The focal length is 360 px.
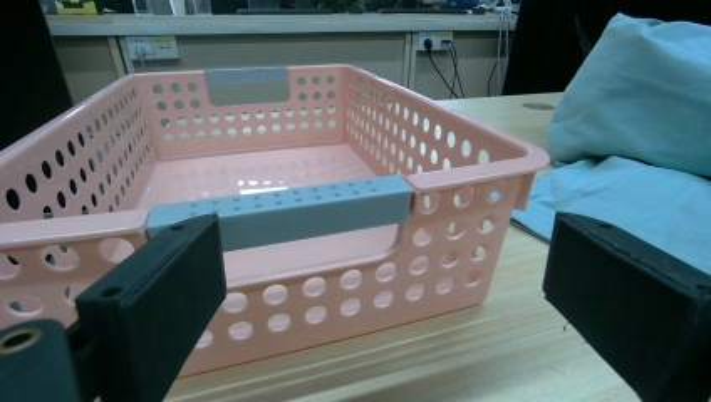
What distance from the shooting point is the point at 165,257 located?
69 mm

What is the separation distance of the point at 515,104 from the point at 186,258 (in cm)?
61.4

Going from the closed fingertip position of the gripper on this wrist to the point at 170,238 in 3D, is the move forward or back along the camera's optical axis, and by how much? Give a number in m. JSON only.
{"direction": "back", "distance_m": 0.036}

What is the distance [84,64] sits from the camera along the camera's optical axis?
4.527 feet

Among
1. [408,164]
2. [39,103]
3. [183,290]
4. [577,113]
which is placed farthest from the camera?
[39,103]

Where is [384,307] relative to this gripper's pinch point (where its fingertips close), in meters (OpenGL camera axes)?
(0.003, -0.041, -0.050)

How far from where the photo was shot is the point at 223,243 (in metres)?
0.103

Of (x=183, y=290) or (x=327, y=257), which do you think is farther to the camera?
(x=327, y=257)

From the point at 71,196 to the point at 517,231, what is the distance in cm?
26.2

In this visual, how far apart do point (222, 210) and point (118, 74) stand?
5.457ft

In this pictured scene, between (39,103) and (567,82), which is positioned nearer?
(39,103)

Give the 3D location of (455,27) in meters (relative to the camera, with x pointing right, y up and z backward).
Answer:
(0.472, 0.802, -1.675)

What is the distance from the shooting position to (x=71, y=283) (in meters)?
0.111

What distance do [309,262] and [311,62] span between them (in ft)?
5.019

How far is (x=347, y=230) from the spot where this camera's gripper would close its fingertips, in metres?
0.016

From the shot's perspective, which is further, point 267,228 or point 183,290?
point 267,228

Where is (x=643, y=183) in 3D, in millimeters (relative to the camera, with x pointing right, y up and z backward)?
(197, 12, -245)

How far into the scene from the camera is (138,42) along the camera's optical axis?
138.2 cm

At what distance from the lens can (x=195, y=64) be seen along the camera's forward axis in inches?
58.36

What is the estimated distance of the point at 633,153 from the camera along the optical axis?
0.281 metres

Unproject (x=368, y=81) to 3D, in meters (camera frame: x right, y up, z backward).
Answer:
(0.013, 0.105, -0.319)

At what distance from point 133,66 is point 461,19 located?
1.435 meters

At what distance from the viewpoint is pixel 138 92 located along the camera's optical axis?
0.325m

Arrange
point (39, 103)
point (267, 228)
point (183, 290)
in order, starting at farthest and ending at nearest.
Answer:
point (39, 103) > point (267, 228) > point (183, 290)

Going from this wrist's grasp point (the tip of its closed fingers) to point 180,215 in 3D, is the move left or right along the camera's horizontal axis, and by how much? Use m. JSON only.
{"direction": "left", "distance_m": 0.055}

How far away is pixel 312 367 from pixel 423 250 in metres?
0.068

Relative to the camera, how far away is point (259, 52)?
5.006 ft
